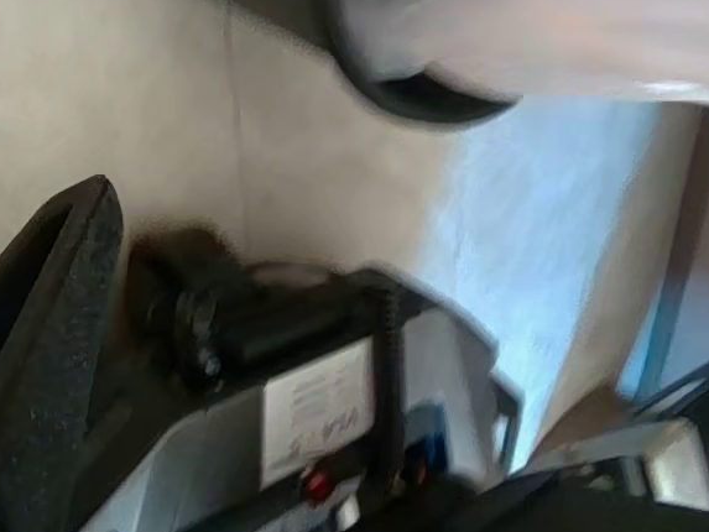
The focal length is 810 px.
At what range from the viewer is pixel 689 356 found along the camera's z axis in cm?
137.8

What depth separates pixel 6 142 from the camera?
0.58 metres

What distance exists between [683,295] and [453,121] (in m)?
1.01

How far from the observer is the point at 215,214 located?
0.72 metres

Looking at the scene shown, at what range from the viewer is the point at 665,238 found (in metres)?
1.31

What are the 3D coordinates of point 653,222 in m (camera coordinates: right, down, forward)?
(0.467, -0.070, 1.257)

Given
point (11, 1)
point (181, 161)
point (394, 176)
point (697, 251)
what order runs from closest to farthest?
point (11, 1) < point (181, 161) < point (394, 176) < point (697, 251)

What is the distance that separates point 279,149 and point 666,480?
1.397ft

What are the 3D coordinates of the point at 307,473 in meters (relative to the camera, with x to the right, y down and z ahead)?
(-0.034, 0.145, 0.575)

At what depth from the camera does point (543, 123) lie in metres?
0.97

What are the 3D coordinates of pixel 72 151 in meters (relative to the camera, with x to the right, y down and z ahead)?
(-0.216, -0.088, 0.613)

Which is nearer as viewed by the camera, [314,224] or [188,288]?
[188,288]

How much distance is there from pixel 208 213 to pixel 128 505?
304mm

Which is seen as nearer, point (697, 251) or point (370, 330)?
point (370, 330)

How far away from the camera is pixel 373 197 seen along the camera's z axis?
0.84 meters

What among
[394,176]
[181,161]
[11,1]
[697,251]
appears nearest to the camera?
[11,1]

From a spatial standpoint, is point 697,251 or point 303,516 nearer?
point 303,516

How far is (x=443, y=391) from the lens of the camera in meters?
0.64

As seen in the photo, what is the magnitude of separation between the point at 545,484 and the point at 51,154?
41.9 centimetres

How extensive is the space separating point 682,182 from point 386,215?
63.2cm

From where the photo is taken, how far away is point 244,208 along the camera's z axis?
73.9cm

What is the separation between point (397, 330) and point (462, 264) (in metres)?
0.44

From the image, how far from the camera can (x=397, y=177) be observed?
2.790ft
